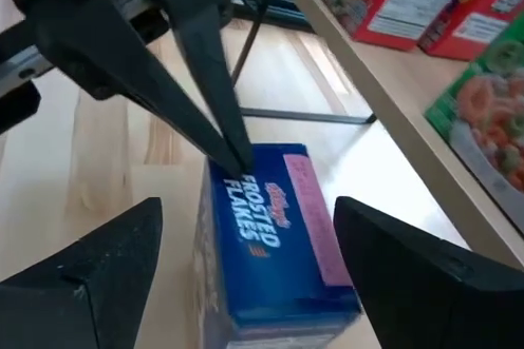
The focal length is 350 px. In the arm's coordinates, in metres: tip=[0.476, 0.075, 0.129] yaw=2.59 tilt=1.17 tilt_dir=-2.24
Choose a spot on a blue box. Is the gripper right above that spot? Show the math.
Blue box: pixel (276, 301)
Spot straight below the gripper: (247, 233)
Offset right in the picture ≈ 0.009 m
Offset up in the picture ≈ -0.022 m
Picture right, in the arm's axes = (cos(yaw), sin(yaw)) = (cos(2.59), sin(2.59)) = (-0.852, 0.524)
Picture up, in the arm's axes = (-sin(yaw), cos(yaw)) = (-0.524, -0.852)
Move = offset right × picture right + offset up × picture up = 0.009 × (-0.852, 0.524) + (-0.022) × (-0.524, -0.852) = (0.004, 0.023) m
New position = tip + move = (0.476, 0.075) + (0.004, 0.023) = (0.480, 0.098) m
Length of the move = √(0.004² + 0.023²) = 0.023 m
Lined up (within 0.02 m)? 0.023 ≥ 0.02, so no
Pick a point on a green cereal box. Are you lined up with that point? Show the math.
Green cereal box: pixel (494, 116)
Spot straight below the gripper: (247, 233)
Offset right in the picture ≈ 0.083 m
Offset up in the picture ≈ 0.036 m
Picture right, in the arm's axes = (cos(yaw), sin(yaw)) = (cos(2.59), sin(2.59)) = (-0.852, 0.524)
Picture up, in the arm's axes = (-sin(yaw), cos(yaw)) = (-0.524, -0.852)
Move = offset right × picture right + offset up × picture up = 0.083 × (-0.852, 0.524) + 0.036 × (-0.524, -0.852) = (-0.090, 0.013) m
New position = tip + move = (0.476, 0.075) + (-0.090, 0.013) = (0.386, 0.088) m
Length of the move = √((-0.090)² + 0.013²) = 0.091 m
Lined up (within 0.02 m)? 0.091 ≥ 0.02, so no
